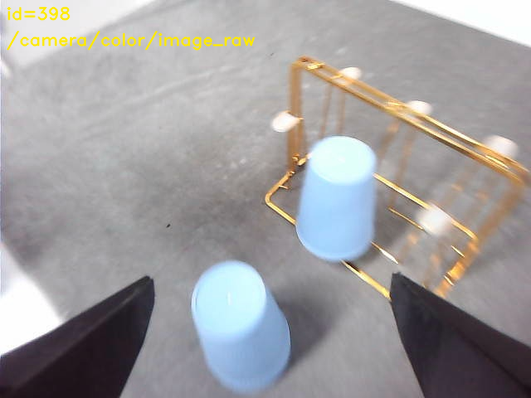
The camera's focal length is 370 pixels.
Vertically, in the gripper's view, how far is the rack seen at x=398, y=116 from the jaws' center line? up 2.1 centimeters
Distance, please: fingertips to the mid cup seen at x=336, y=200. 21.0 centimeters
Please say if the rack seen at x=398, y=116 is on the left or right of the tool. right
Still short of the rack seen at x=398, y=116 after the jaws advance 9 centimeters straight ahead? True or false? true
